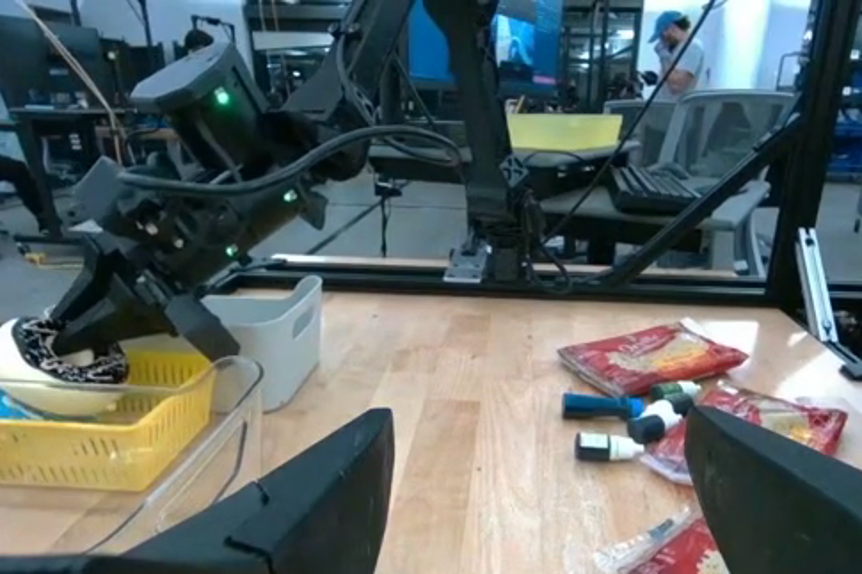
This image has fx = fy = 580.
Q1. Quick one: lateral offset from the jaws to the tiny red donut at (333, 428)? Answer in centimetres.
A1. I can't spot any tiny red donut.

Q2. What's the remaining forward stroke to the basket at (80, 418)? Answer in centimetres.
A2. 23.6 centimetres.

